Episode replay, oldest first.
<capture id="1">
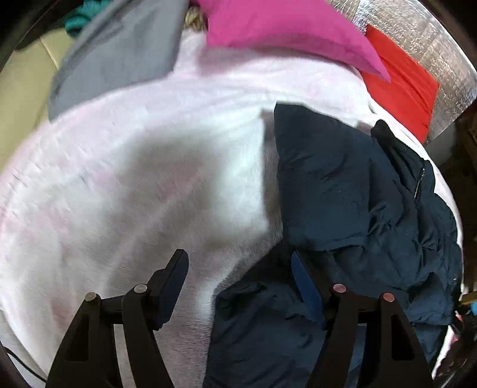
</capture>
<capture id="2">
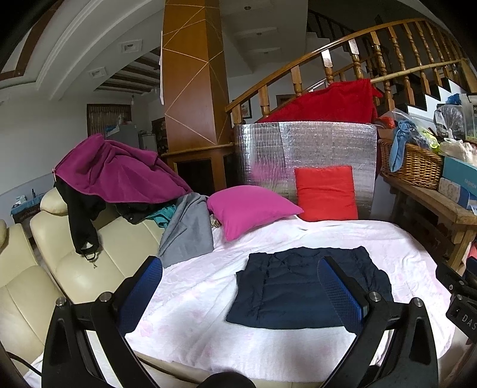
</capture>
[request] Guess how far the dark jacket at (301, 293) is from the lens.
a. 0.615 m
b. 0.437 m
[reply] b. 0.437 m
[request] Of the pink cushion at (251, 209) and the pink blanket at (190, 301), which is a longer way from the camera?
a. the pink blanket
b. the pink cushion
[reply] b. the pink cushion
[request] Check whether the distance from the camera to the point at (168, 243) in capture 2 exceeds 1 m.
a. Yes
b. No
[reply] b. No
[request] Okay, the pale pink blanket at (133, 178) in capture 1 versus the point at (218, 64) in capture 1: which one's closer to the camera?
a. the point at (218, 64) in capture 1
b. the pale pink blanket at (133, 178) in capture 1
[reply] b. the pale pink blanket at (133, 178) in capture 1
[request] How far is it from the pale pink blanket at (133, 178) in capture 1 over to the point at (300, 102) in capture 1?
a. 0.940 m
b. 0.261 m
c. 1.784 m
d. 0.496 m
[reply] b. 0.261 m
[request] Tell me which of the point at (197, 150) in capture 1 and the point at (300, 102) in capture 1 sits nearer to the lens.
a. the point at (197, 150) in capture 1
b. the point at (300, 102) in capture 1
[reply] a. the point at (197, 150) in capture 1
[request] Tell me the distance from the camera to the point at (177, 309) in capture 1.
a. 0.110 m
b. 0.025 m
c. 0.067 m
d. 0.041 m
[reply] a. 0.110 m
